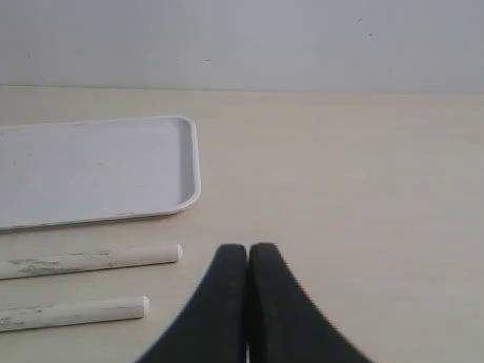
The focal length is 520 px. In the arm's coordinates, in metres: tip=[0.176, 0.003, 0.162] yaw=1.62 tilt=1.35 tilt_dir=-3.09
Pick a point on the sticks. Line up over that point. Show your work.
Sticks: at (45, 264)
Where the gripper would land: below the image
Offset right in the image ~ -0.159 m
Offset up in the image ~ 0.212 m
Image right, in the arm's axes = (cos(yaw), sin(yaw)) = (cos(1.62), sin(1.62)) = (-0.049, 0.999)
Image up, in the arm's axes = (-sin(yaw), cos(yaw)) = (-0.999, -0.049)
Move = offset right * image right + offset up * image up = -0.159 * (-0.049, 0.999) + 0.212 * (-0.999, -0.049) = (-0.204, -0.169) m
New position = tip + move = (0.176, 0.003) + (-0.204, -0.169) = (-0.028, -0.166) m
Distance to move = sqrt((-0.204)**2 + (-0.169)**2) = 0.265 m
Lined up already (within 0.02 m)? 0.265 >= 0.02, so no
